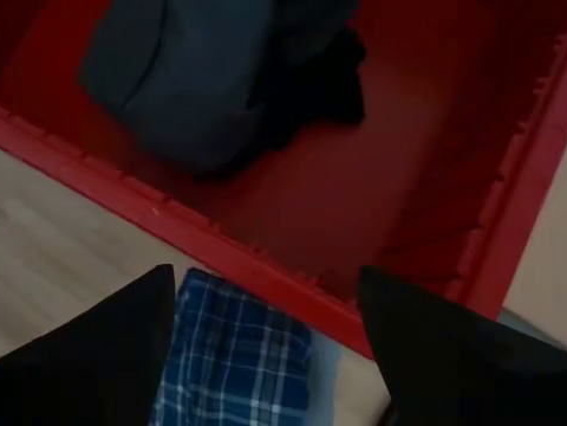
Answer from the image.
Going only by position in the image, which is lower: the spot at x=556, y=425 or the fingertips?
the spot at x=556, y=425
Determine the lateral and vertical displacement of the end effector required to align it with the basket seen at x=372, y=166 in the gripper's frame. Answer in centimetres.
right by 15.0 centimetres, down by 4.6 centimetres
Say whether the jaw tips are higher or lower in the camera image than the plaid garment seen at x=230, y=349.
higher
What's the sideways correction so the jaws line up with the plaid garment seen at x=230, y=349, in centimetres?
left by 1.2 centimetres
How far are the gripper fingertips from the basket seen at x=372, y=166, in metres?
0.372 metres
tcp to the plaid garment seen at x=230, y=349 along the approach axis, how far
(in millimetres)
191 millimetres
